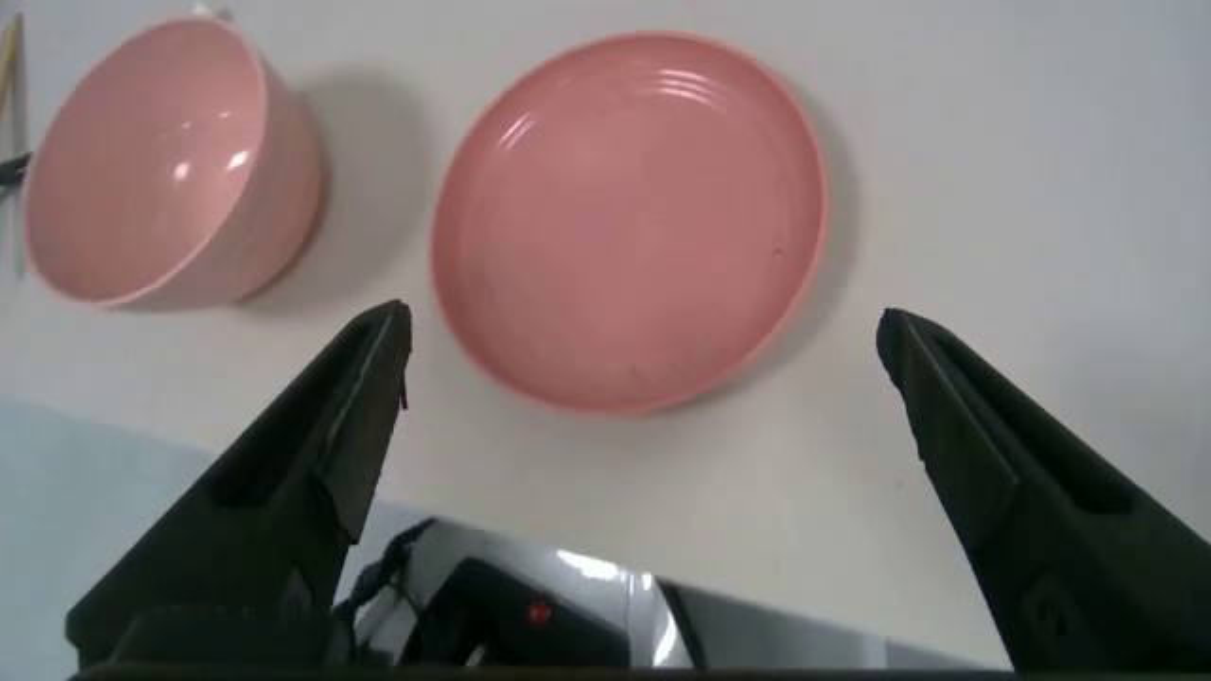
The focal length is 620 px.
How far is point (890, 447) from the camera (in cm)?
23.6
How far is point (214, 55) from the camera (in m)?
0.323
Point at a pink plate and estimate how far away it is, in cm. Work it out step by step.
Location: (629, 229)
Edges: (553, 404), (706, 41)
Size in pixels = sqrt((706 - 553)^2 + (404 - 41)^2) = 394 px
Actual size ≈ 18.4 cm
Depth = focal length * actual size / size in pixels = 620 * 18.4 / 394 = 29.0 cm
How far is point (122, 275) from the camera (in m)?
0.314
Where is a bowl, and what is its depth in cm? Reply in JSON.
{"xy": [175, 176], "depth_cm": 35.5}
